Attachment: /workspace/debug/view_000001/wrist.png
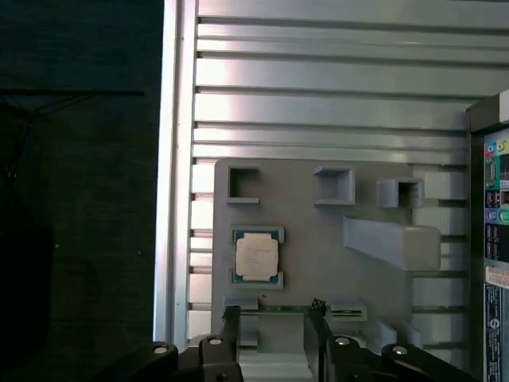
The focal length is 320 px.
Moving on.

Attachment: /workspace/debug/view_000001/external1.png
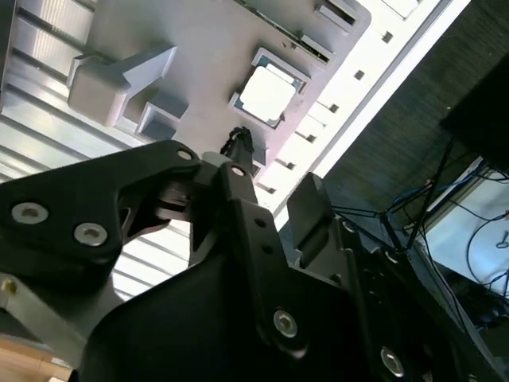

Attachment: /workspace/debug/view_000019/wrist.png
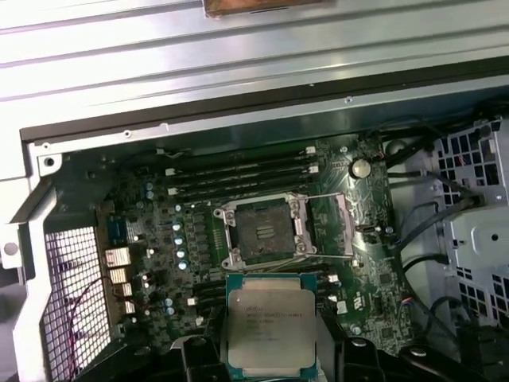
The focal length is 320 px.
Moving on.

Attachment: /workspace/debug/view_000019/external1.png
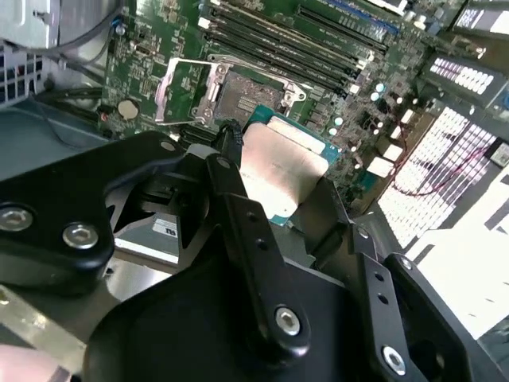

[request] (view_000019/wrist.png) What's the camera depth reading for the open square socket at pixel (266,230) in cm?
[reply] 33.9
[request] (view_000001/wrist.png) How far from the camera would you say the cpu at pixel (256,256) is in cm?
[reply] 32.4
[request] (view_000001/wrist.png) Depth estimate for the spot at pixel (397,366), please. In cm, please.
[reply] 10.1
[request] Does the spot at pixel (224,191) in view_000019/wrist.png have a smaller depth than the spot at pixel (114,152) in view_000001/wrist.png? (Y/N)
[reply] Y
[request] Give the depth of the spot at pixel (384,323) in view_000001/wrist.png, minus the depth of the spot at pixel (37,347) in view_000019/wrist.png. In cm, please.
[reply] 13.8
